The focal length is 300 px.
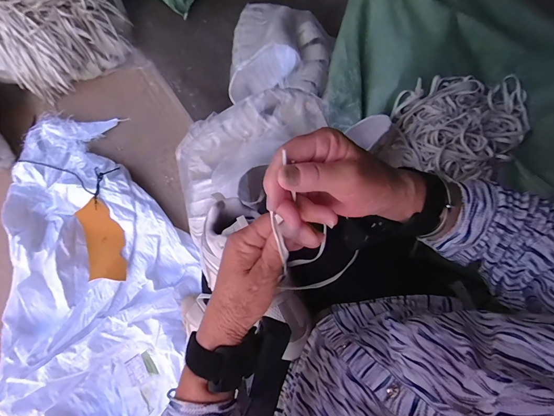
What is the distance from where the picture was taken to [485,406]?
0.201 metres

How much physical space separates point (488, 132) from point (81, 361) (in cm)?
109.5

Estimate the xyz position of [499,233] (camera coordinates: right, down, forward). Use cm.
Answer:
(21.3, 2.5, 28.9)

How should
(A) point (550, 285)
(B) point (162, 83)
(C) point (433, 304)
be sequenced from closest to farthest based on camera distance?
(A) point (550, 285) → (C) point (433, 304) → (B) point (162, 83)

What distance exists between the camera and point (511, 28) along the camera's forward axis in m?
0.797

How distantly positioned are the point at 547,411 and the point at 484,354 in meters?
0.069

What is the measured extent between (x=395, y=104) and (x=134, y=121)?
2.593ft

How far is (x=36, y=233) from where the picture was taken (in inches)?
33.47

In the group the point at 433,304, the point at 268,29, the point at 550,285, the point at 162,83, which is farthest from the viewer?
the point at 162,83

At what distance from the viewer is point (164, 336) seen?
73.9 centimetres

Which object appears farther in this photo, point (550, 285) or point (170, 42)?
point (170, 42)

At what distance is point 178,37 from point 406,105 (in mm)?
829

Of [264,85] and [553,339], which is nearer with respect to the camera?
[553,339]

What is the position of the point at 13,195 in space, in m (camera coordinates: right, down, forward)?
(-0.749, -0.036, 0.856)

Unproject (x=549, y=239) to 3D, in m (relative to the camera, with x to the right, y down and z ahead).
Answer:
(0.250, 0.029, 0.276)

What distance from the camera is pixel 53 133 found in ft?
2.958

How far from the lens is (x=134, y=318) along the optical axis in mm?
744

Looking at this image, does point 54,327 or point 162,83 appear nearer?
point 54,327

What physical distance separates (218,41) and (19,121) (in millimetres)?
731

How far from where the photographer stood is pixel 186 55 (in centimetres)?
105.5

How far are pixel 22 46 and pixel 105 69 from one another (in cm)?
21.2

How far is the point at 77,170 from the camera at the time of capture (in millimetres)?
869

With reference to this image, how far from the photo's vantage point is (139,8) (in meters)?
1.069
